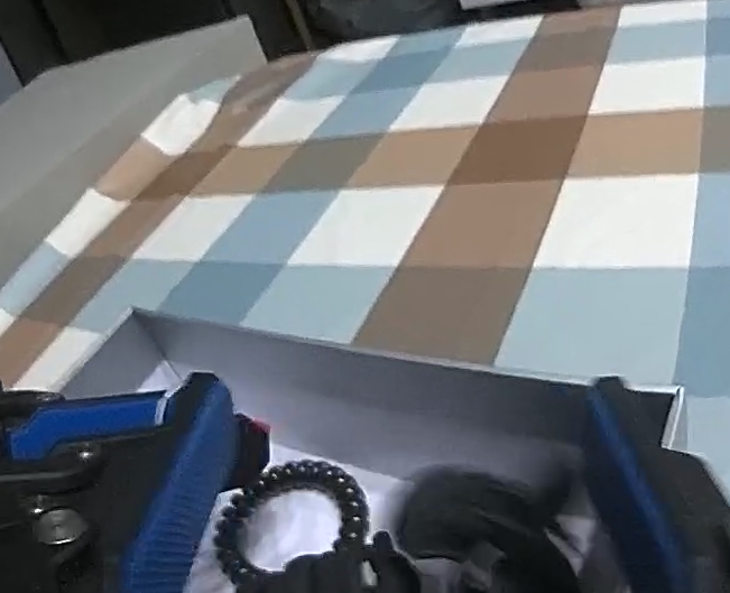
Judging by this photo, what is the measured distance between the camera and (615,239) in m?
0.268

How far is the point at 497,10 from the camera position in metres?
1.621

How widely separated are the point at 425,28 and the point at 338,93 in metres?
1.381

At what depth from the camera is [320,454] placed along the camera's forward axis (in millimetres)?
226

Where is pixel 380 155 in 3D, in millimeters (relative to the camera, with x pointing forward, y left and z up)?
(397, -9, 82)

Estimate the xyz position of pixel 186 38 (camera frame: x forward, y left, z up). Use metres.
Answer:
(0.641, 0.182, 0.253)

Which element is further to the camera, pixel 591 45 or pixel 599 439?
pixel 591 45

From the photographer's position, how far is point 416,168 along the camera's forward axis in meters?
0.372

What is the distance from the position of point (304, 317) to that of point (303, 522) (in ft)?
0.361

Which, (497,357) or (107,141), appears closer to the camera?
(497,357)

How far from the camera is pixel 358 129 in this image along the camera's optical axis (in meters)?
0.437

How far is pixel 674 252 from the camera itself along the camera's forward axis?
24.9 centimetres

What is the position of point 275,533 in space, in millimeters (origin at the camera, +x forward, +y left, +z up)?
(216, 30, -78)

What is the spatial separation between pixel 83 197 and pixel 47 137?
0.349 feet

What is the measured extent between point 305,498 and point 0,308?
297 millimetres

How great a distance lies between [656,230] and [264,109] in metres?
0.352

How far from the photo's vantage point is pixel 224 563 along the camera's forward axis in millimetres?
208

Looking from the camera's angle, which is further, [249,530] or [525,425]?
[249,530]

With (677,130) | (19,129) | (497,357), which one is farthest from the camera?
(19,129)

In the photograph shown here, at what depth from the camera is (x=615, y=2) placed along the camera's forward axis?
121.2 centimetres

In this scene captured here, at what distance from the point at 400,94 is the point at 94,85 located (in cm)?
36.1

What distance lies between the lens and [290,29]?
2.065 metres

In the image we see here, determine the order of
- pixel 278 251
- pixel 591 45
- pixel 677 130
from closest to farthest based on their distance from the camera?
pixel 677 130
pixel 278 251
pixel 591 45
